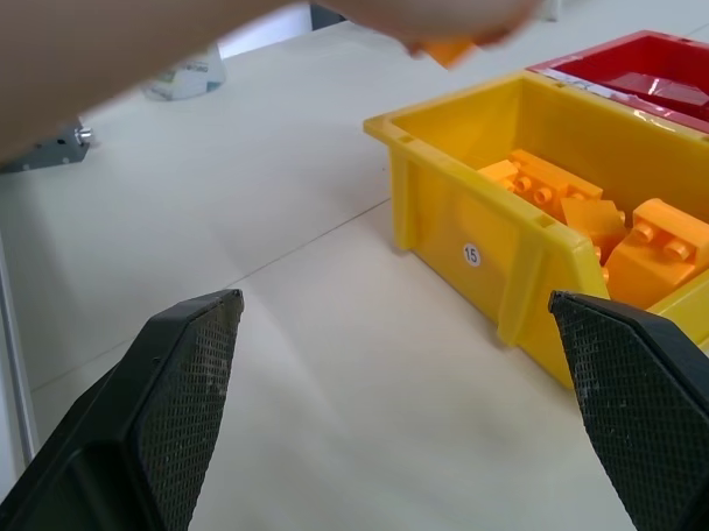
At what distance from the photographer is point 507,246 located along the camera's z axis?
20.2cm

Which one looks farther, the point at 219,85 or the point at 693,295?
the point at 219,85

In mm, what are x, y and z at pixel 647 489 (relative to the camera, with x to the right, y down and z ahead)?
(44, 34, 68)

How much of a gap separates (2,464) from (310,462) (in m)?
0.101

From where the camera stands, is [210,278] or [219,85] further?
[219,85]

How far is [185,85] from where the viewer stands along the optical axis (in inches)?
20.13

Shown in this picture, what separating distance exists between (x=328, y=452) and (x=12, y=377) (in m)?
0.116

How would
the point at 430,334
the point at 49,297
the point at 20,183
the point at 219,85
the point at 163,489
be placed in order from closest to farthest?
the point at 163,489 < the point at 430,334 < the point at 49,297 < the point at 20,183 < the point at 219,85

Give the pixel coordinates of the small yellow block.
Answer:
(451,50)

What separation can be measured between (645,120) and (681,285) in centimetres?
9.3

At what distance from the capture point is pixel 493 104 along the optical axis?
0.961 ft

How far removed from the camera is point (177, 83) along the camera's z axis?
0.508 m

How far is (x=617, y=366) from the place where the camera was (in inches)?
3.02

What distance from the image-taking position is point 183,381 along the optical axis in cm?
7.0

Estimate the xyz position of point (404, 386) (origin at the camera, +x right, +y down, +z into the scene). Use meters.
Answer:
(0.022, 0.054, 0.208)

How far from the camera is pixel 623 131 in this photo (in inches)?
9.81

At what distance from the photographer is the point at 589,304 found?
8.8 cm

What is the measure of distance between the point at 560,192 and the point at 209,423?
0.825ft
